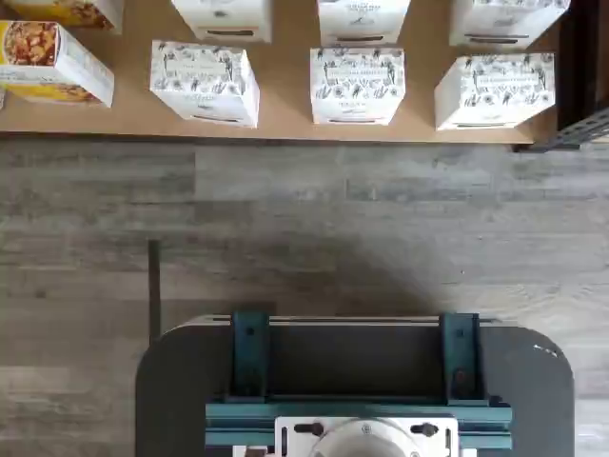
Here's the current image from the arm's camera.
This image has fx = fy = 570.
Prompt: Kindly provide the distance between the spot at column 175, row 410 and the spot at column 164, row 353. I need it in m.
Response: Roughly 0.067 m in a straight line.

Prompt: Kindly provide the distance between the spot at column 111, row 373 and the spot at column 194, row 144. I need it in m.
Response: Roughly 0.424 m in a straight line.

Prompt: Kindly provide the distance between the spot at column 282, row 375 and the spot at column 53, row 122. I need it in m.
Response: Roughly 0.575 m in a straight line.

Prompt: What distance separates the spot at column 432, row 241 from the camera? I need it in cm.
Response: 98.0 cm or so.

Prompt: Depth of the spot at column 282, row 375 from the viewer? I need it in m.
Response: It's roughly 0.667 m from the lens.

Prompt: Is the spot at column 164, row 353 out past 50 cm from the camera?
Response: yes

